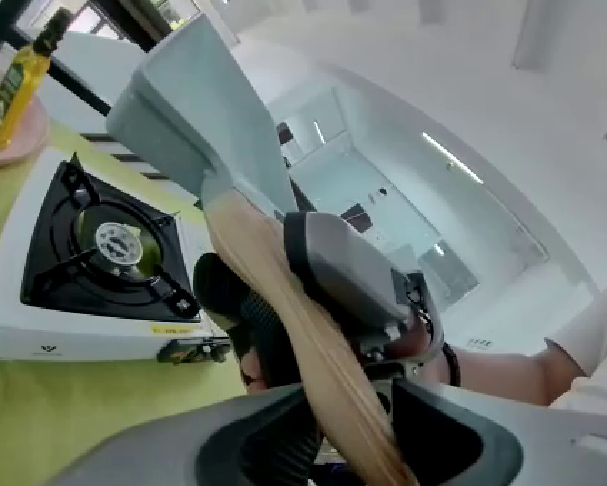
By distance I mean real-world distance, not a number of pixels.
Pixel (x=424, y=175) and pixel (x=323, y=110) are 7 feet apart.
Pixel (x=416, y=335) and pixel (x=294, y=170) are 15 feet apart.
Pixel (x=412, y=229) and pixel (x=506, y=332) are 8 feet apart.
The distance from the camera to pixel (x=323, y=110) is 12 feet.
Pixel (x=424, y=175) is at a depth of 11 feet.
